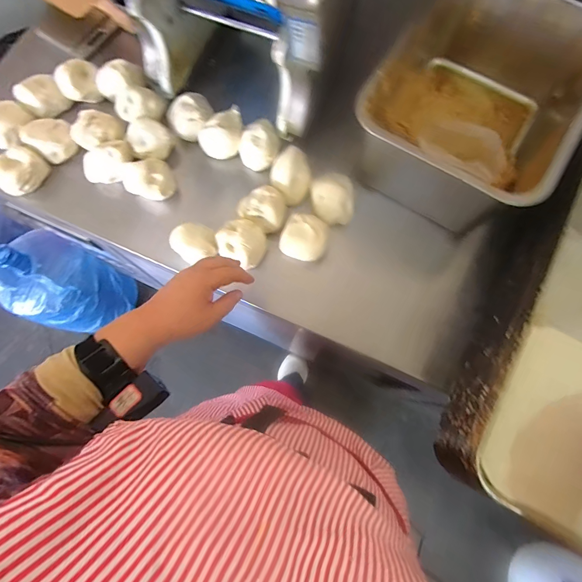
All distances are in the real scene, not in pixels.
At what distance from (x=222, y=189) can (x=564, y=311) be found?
0.685 m

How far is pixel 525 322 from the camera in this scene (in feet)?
1.277

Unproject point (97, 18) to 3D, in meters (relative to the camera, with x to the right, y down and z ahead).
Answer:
(-0.361, -0.508, 0.647)

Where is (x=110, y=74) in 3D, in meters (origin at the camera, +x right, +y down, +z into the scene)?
(-0.316, -0.378, 0.606)

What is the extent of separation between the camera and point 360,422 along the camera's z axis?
1.221 metres

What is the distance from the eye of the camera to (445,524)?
1.091 meters

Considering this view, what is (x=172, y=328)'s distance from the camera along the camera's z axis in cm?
37.1

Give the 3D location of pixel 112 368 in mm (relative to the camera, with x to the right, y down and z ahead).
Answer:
(-180, 78, 349)

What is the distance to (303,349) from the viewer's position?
49.77 inches

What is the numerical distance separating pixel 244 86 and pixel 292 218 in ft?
1.273

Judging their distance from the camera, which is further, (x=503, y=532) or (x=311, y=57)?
(x=503, y=532)

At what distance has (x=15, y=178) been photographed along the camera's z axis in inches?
21.81

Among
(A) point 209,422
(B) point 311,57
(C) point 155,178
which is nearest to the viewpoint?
(A) point 209,422

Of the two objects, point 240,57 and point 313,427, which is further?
point 240,57

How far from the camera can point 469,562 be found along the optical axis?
1.011 metres

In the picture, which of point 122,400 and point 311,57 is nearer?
point 122,400

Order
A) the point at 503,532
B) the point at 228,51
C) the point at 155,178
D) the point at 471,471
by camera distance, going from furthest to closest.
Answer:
the point at 503,532
the point at 228,51
the point at 155,178
the point at 471,471

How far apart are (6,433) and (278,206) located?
419 mm

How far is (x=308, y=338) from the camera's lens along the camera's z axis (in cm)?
125.8

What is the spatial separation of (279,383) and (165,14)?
0.723 metres

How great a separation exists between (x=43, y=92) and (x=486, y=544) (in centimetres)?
151.0

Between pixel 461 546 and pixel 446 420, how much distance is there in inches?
35.49

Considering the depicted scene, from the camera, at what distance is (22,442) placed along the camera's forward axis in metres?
0.297
